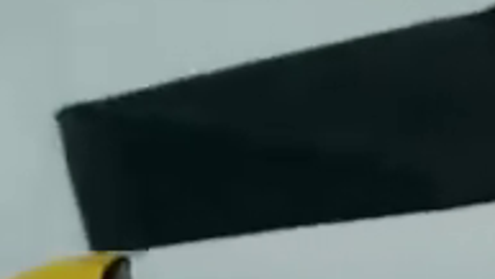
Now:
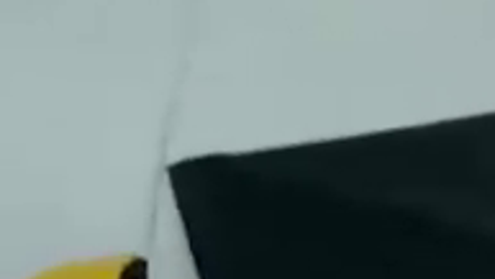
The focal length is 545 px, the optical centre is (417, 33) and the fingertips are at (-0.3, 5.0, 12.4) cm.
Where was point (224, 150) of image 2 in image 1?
[96, 98]
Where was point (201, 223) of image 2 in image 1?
[79, 157]
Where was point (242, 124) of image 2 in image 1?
[111, 71]
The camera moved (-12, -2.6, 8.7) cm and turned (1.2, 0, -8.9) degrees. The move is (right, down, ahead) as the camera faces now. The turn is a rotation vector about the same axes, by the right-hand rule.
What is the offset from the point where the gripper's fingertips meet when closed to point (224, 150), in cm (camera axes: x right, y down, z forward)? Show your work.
Same point in image 1: (96, 98)
Lens distortion: too large to triangulate
Estimated depth: about 17.9 cm
Right of the camera: about -6.7 cm
Down from the camera: about 4.1 cm
Offset = (right, down, depth) - fingertips = (-6.7, 4.1, 17.9) - (-0.3, 5.0, 12.4) = (-6.4, -0.9, 5.5) cm
Is that point where the fingertips would close? no
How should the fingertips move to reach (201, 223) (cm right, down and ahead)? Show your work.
Same point in image 1: (79, 157)
Lens distortion: too large to triangulate
Estimated depth: about 15.9 cm
Right of the camera: about -7.0 cm
Down from the camera: about 6.2 cm
Offset = (right, down, depth) - fingertips = (-7.0, 6.2, 15.9) - (-0.3, 5.0, 12.4) = (-6.7, 1.2, 3.5) cm
Is that point where the fingertips would close? no
